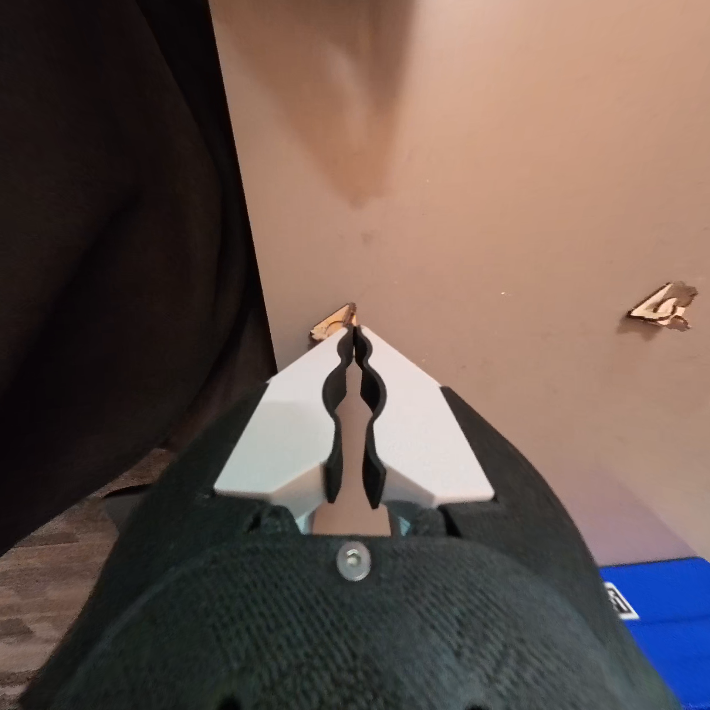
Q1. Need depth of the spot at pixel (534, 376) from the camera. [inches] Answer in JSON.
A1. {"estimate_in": 8.4}

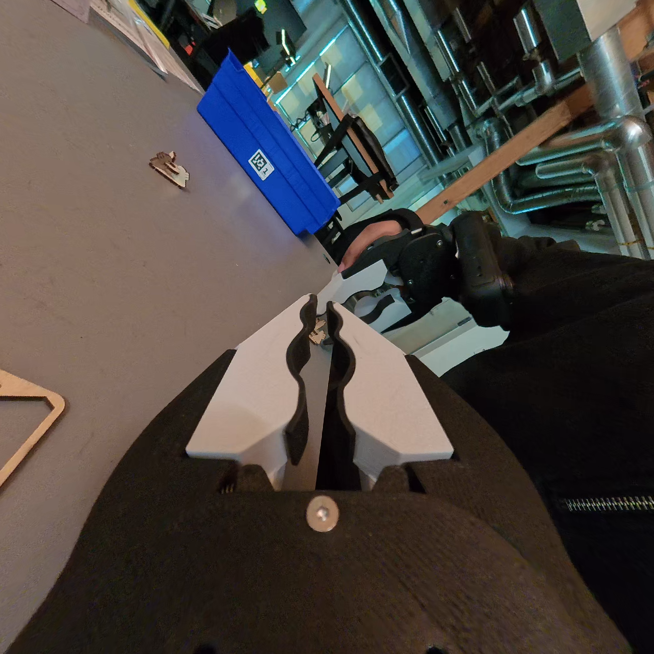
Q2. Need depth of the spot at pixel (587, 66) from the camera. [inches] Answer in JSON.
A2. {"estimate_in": 75.9}

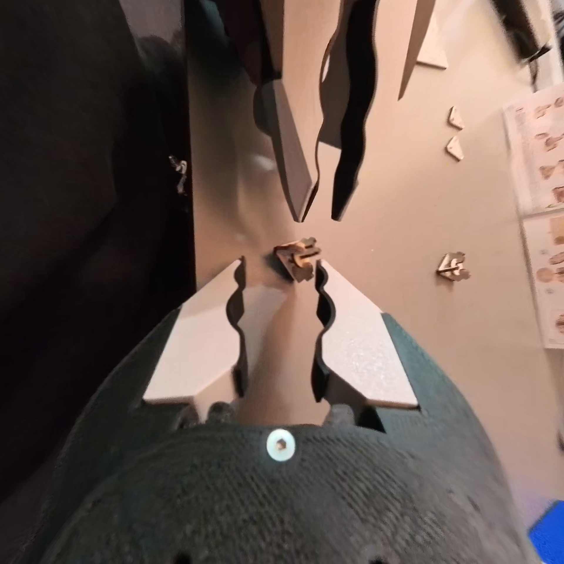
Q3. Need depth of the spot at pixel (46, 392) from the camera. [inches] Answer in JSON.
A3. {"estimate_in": 4.5}

